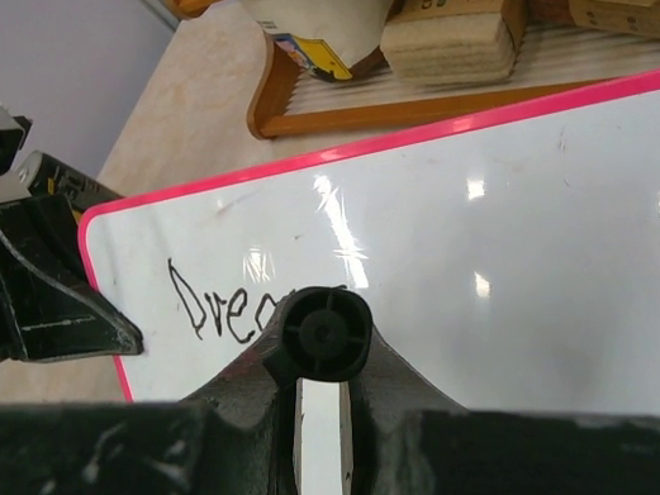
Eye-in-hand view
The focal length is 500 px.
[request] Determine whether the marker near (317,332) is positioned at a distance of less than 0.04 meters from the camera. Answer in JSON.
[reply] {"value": false}
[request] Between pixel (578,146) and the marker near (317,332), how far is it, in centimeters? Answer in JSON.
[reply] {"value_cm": 12.5}
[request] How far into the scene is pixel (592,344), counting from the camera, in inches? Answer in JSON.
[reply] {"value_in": 6.8}
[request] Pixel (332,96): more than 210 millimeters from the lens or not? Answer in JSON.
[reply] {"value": true}
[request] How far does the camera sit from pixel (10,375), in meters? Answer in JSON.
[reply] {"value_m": 0.627}
